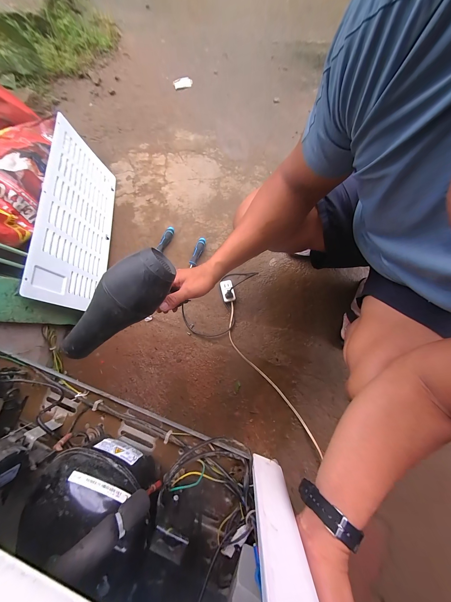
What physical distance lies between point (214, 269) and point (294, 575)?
0.386 m

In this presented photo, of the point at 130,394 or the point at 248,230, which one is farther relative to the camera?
the point at 130,394

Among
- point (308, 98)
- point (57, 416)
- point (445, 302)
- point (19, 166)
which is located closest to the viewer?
point (445, 302)

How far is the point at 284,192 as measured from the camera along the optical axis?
0.353 m

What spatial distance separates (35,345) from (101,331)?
52.3cm

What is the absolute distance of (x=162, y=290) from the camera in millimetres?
283

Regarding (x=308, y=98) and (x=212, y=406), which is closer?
(x=212, y=406)

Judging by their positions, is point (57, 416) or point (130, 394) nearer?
point (57, 416)

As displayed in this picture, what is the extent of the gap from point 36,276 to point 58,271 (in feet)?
0.228

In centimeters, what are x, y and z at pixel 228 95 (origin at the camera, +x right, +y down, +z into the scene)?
(1.4, -101.2, 99.6)

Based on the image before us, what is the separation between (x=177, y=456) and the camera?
374mm

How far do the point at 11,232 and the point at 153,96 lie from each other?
875 millimetres

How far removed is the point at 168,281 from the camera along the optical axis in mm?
283

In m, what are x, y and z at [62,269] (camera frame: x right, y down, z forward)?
(-0.488, -0.093, 0.602)

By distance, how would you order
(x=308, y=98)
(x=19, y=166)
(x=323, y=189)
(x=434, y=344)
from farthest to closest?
(x=308, y=98), (x=19, y=166), (x=323, y=189), (x=434, y=344)

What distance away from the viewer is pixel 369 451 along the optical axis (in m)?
0.259

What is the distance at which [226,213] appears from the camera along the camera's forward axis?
843mm

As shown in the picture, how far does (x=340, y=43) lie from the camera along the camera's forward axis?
16.9 centimetres

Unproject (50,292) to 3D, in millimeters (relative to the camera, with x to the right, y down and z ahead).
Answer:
(-486, -22, 562)

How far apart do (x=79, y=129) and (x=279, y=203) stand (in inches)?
46.15

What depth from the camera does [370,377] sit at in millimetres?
354

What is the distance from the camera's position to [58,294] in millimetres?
583

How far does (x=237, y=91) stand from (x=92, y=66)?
2.395 feet
